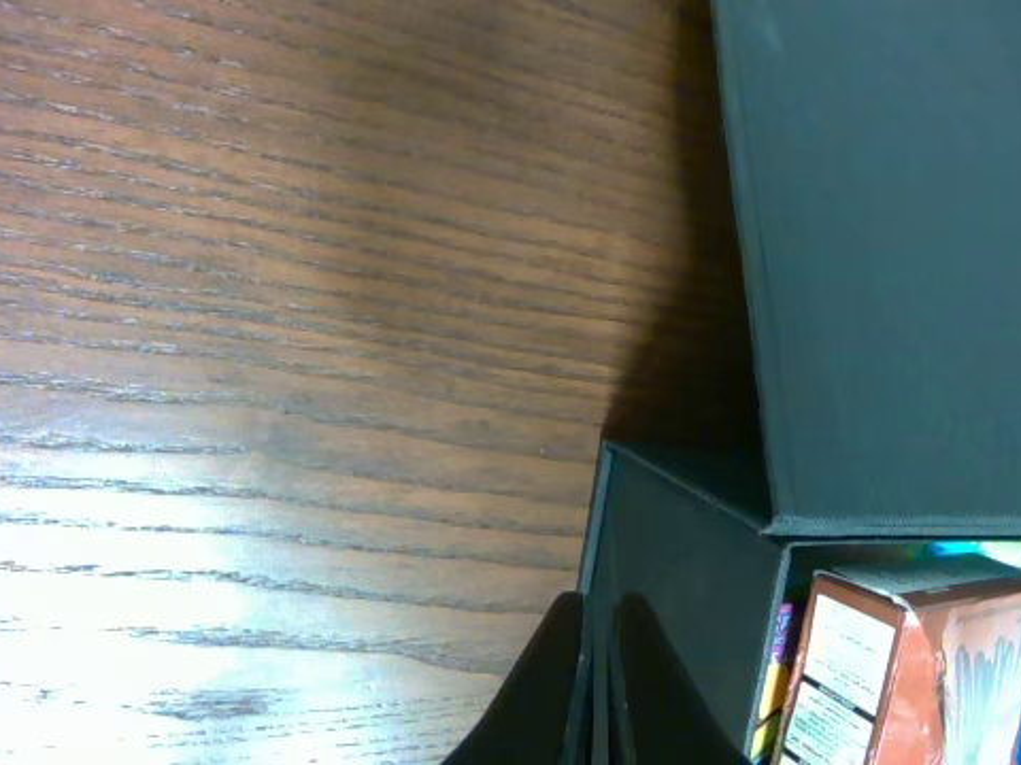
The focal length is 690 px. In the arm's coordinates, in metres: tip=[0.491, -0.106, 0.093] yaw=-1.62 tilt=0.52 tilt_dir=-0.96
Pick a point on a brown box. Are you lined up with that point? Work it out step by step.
Brown box: at (924, 627)
Going straight down, the gripper lands at: (437, 457)
Error right in the picture ≈ 0.080 m
Error up in the picture ≈ -0.022 m
Picture right, in the arm's axes = (cos(yaw), sin(yaw)) = (cos(-1.62), sin(-1.62)) = (-0.049, -0.999)
Picture up, in the arm's axes = (-sin(yaw), cos(yaw)) = (0.999, -0.049)
Move = error right × picture right + error up × picture up = 0.080 × (-0.049, -0.999) + (-0.022) × (0.999, -0.049) = (-0.026, -0.079) m
Target = tip + move = (0.491, -0.106) + (-0.026, -0.079) = (0.465, -0.185) m
Length of the move = √((-0.026)² + (-0.079)²) = 0.083 m
Lined up (within 0.02 m)? 0.083 ≥ 0.02, so no
